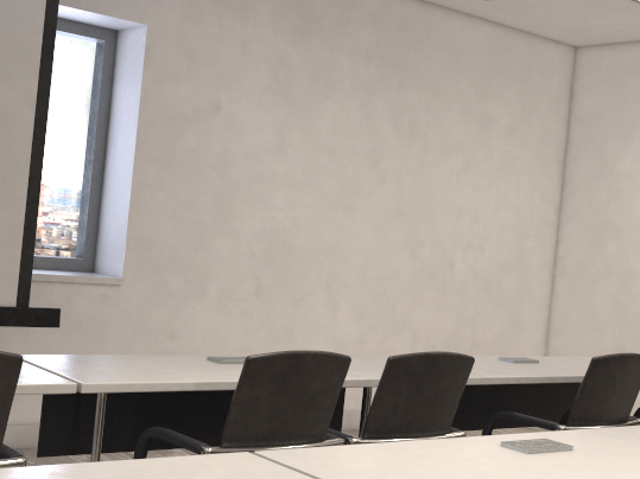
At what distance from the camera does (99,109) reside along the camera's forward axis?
20.6 ft

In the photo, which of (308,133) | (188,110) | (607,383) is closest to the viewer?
(607,383)

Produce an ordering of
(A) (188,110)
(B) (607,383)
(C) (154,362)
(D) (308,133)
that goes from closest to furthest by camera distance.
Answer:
(C) (154,362) → (B) (607,383) → (A) (188,110) → (D) (308,133)

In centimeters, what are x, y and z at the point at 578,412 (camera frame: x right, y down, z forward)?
(99, 66, 395)

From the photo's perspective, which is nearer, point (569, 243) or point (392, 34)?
point (392, 34)

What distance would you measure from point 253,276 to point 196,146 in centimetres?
88

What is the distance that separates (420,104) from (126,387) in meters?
4.41

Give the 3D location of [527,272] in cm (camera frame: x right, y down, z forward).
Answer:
(159, 25, 793)

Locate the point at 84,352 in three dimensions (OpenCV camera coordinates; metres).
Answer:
(-1.27, 0.62, 5.91)

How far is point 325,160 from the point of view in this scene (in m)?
6.77

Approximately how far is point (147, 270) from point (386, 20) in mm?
2331

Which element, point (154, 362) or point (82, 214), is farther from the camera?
point (82, 214)

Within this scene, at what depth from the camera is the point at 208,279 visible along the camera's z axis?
20.8ft

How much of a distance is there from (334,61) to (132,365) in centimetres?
362

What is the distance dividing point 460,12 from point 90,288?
10.7ft

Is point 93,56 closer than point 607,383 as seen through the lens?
No

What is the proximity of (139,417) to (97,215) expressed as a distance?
2650 mm

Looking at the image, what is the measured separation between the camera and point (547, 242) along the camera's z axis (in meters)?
8.04

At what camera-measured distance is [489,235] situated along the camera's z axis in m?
7.67

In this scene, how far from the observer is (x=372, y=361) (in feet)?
14.1

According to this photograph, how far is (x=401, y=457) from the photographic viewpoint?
2441 millimetres

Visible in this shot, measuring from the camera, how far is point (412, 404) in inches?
134

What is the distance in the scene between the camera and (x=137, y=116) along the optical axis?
6014 millimetres
